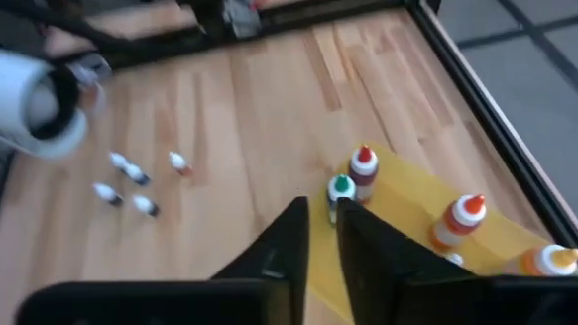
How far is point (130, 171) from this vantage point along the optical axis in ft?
1.49

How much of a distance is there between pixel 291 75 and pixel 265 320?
55.2 centimetres

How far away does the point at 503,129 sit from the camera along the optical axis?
1.455 feet

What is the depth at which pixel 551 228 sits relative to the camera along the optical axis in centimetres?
37.8

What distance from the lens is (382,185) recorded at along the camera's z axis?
439 millimetres

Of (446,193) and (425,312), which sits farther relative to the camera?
(446,193)

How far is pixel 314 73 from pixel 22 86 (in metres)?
0.41

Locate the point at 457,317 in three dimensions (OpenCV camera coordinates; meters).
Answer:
(0.023, 0.021, 0.043)

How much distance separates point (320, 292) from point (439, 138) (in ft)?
0.90

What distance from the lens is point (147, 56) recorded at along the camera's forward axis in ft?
1.99

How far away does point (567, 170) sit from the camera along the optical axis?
1.29 metres

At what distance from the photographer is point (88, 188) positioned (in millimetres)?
492

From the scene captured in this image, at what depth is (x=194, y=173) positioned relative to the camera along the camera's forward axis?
1.587 ft

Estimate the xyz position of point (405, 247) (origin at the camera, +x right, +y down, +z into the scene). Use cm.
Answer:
(2.6, 1.9, 7.0)

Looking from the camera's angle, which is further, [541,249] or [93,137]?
[93,137]

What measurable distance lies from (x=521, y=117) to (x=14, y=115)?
5.767 ft

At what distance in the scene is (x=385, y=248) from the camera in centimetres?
7.0

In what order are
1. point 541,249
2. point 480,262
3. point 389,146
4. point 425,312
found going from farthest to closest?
1. point 389,146
2. point 480,262
3. point 541,249
4. point 425,312

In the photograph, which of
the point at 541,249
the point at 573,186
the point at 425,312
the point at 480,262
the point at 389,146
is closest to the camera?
the point at 425,312

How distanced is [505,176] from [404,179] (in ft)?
0.44

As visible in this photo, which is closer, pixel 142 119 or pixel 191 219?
pixel 191 219

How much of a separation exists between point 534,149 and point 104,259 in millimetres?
1607

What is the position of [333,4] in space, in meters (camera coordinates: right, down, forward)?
(0.090, -0.318, 0.641)
